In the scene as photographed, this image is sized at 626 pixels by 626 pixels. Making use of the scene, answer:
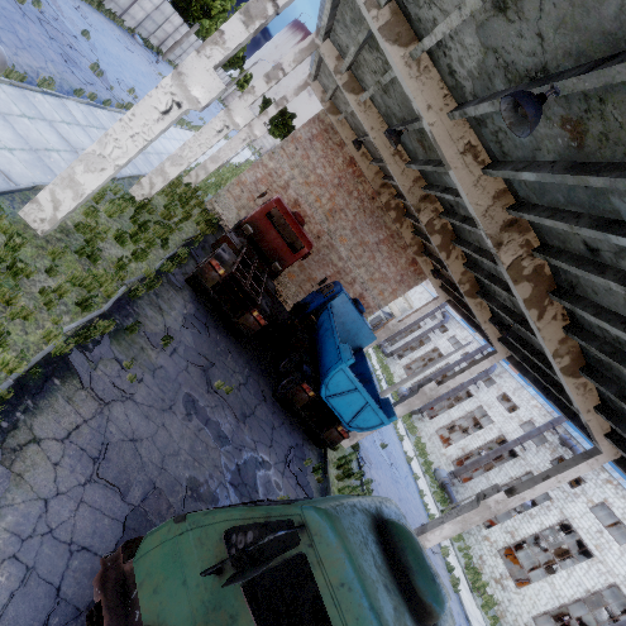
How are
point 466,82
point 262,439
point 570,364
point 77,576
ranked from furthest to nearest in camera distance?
point 262,439 → point 570,364 → point 466,82 → point 77,576

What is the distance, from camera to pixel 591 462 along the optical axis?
11.0 m

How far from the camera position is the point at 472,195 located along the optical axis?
8427 mm

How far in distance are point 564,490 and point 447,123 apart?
1209 inches

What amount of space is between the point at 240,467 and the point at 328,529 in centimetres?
676

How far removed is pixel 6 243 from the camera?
23.5 ft

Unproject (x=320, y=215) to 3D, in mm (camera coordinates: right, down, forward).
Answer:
(353, -5206, 21939)

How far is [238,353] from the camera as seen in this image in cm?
1376

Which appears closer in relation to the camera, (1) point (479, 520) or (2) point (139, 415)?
(2) point (139, 415)

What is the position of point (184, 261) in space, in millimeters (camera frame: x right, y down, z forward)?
(-4447, -1767, 13754)

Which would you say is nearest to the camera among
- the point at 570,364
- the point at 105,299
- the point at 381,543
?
the point at 381,543

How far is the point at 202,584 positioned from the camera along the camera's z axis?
3.77 m

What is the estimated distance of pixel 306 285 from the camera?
76.4ft

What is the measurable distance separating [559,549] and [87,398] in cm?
5160

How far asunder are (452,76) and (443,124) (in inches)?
32.0

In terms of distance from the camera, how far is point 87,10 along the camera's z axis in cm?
2405

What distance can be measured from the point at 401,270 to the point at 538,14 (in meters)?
18.8

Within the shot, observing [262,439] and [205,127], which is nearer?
[262,439]

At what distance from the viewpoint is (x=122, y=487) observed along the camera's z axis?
6363 mm

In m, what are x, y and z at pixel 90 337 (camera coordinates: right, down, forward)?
(-4.21, 0.46, 7.45)

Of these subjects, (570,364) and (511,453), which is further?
(511,453)

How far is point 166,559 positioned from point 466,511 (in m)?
10.1

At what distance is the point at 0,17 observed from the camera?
12.9 meters
